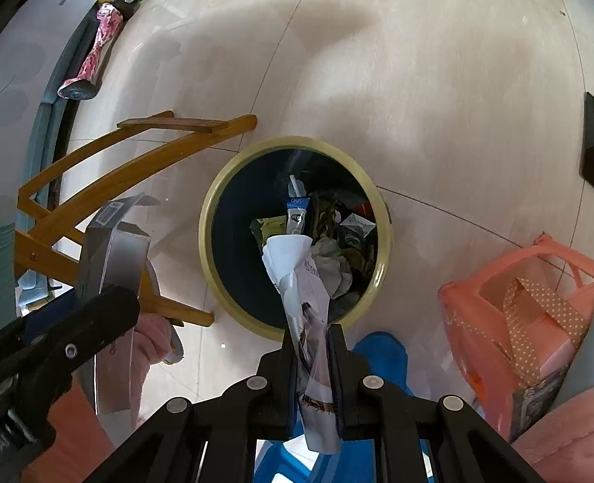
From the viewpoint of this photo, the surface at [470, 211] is 429 millimeters away.
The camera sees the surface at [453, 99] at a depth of 419 millimeters.
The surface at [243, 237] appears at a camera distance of 416 millimeters.
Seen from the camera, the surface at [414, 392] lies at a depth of 484 millimeters.
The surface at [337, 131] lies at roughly 521 millimeters from the camera.
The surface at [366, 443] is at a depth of 270 millimeters.
